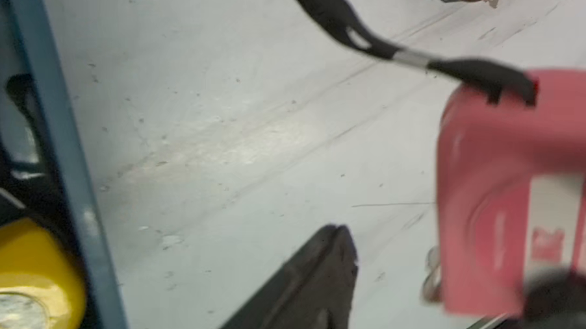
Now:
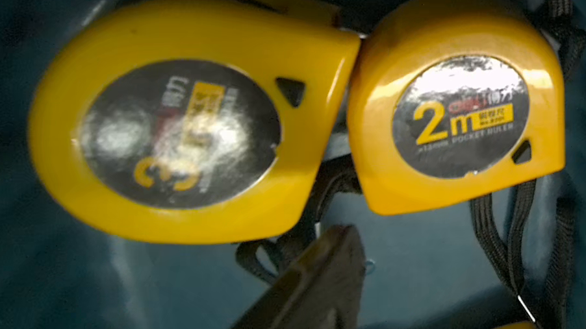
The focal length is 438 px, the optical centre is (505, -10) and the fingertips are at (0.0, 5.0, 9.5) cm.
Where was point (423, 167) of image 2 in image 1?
out of view
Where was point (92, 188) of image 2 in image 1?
out of view
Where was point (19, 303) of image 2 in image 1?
out of view
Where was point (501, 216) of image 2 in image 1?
out of view
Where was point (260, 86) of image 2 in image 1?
out of view
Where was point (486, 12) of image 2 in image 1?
out of view
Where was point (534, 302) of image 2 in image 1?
[30, 195]
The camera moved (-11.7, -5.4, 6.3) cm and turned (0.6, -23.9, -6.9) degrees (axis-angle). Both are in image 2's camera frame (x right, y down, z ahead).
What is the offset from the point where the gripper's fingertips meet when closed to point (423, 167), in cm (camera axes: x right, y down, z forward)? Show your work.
Match in image 1: out of view, so can't triangulate
Depth by eye ≈ 11.0 cm
Right of the camera ≈ -2.1 cm
Down from the camera ≈ 4.2 cm
Offset = (right, down, depth) − fingertips = (-2.1, 4.2, 11.0) − (0.0, 5.0, 9.5) = (-2.1, -0.8, 1.5) cm
Would the fingertips close on that exact spot? no
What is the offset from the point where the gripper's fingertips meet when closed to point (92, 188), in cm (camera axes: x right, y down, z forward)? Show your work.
Match in image 1: out of view, so can't triangulate
Depth by eye ≈ 8.6 cm
Right of the camera ≈ -8.2 cm
Down from the camera ≈ 3.7 cm
Offset = (right, down, depth) − fingertips = (-8.2, 3.7, 8.6) − (0.0, 5.0, 9.5) = (-8.2, -1.3, -0.9) cm
Would the fingertips close on that exact spot? no
